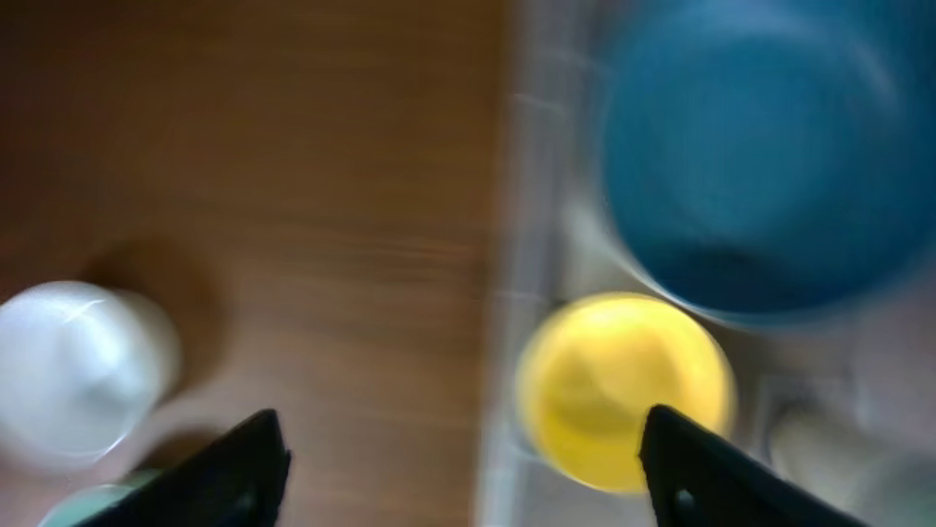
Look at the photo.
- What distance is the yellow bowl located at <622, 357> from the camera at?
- 33 centimeters
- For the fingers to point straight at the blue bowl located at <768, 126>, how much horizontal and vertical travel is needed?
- Right 19 centimeters / up 2 centimeters
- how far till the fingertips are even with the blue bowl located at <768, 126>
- 23 centimeters
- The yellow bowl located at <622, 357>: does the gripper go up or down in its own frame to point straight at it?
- Down
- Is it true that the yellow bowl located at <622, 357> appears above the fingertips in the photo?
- Yes
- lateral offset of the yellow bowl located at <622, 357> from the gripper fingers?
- Right 11 centimeters
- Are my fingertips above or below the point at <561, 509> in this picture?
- Above
